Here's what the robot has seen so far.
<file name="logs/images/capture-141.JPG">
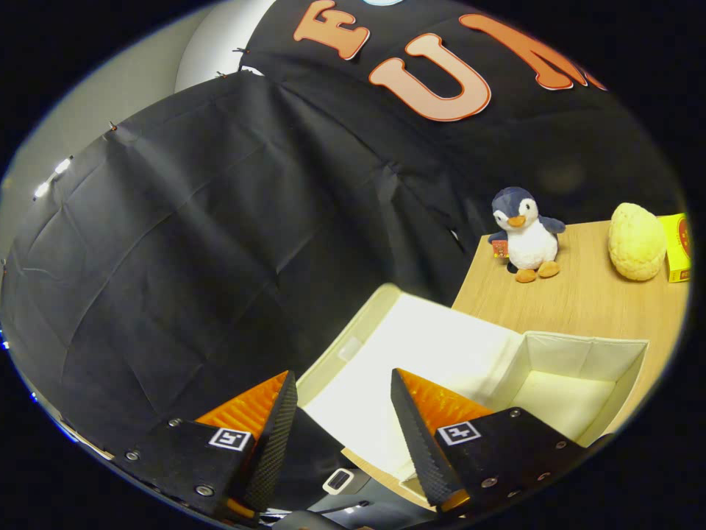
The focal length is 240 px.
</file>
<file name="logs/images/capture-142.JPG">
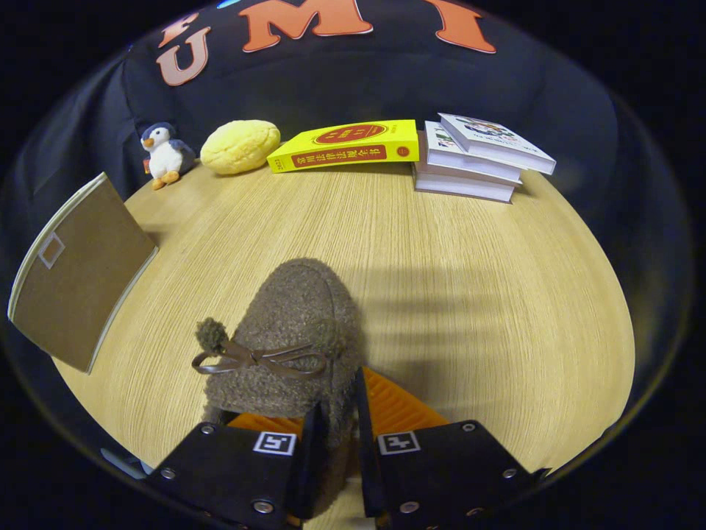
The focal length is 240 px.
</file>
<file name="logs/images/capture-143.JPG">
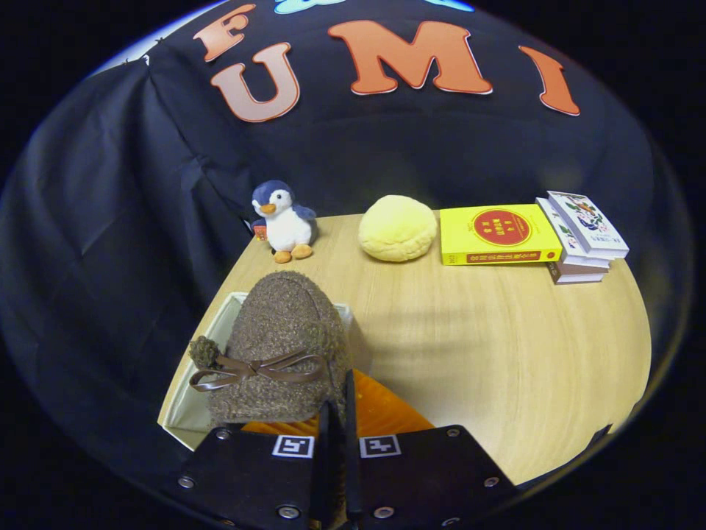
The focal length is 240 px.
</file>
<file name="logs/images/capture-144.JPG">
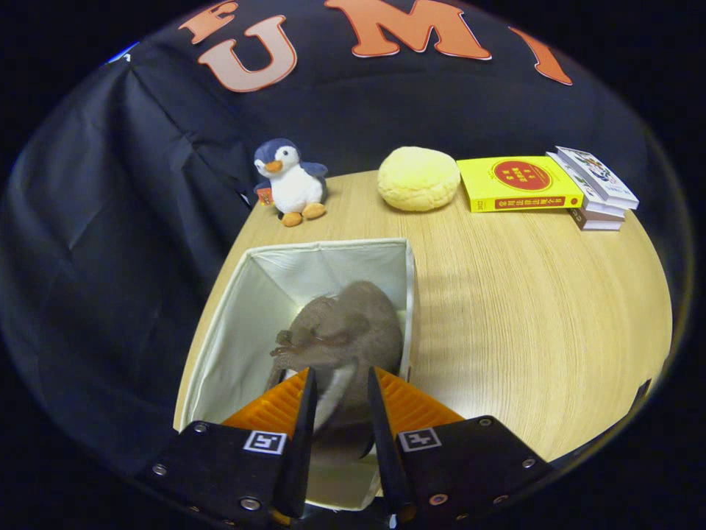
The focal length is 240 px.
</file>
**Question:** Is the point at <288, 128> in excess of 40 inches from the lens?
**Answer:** Nope.

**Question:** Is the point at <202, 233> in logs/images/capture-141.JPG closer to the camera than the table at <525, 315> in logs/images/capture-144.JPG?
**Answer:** Nope.

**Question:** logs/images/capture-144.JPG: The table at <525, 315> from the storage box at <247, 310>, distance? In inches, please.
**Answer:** 15.0 inches.

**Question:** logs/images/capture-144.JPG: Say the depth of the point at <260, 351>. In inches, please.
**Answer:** 10.6 inches.

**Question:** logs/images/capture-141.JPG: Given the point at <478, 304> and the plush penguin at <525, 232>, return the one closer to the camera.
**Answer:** The plush penguin at <525, 232>.

